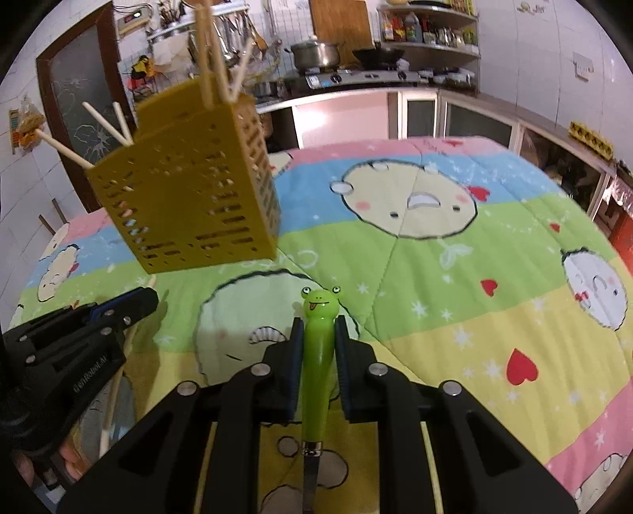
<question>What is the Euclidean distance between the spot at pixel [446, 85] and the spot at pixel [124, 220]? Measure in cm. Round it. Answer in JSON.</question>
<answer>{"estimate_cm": 183}</answer>
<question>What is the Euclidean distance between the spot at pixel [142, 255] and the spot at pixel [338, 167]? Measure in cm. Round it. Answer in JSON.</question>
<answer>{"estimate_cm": 25}</answer>
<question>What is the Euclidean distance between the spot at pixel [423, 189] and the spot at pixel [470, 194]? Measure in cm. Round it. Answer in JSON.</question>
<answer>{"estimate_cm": 5}</answer>
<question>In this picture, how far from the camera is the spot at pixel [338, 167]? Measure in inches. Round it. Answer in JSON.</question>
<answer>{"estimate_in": 11}</answer>
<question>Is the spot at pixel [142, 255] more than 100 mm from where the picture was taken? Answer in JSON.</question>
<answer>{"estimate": true}</answer>
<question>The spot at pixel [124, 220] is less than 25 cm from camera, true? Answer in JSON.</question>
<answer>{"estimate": true}</answer>
